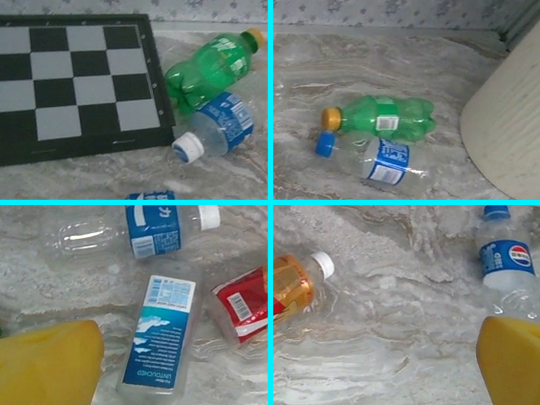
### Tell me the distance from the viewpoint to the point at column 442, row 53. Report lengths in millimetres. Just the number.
670

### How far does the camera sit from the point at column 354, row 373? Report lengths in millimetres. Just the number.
394

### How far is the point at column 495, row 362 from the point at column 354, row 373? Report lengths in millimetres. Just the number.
343

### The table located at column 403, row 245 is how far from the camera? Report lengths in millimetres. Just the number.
474

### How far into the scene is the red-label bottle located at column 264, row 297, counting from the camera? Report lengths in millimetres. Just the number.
347

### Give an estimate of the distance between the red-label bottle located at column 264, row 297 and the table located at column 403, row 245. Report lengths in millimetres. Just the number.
219

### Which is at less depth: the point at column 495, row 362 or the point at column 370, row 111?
point at column 495, row 362

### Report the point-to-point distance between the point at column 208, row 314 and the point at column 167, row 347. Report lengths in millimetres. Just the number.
69

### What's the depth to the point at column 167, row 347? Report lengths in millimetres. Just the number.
316

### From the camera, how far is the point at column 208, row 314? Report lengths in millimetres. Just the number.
381

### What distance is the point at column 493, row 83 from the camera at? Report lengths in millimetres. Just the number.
528

